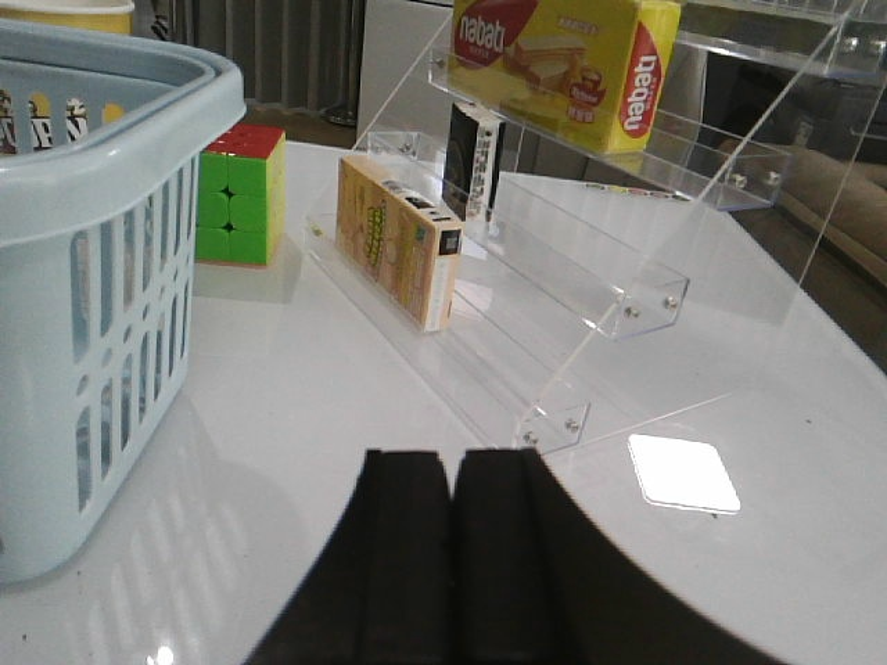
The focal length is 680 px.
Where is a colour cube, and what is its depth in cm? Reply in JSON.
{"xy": [241, 197], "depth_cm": 52.6}
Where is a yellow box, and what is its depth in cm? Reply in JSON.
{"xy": [577, 68], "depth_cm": 44.6}
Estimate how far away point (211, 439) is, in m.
0.373
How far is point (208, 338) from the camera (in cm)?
45.8
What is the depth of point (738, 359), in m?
0.531
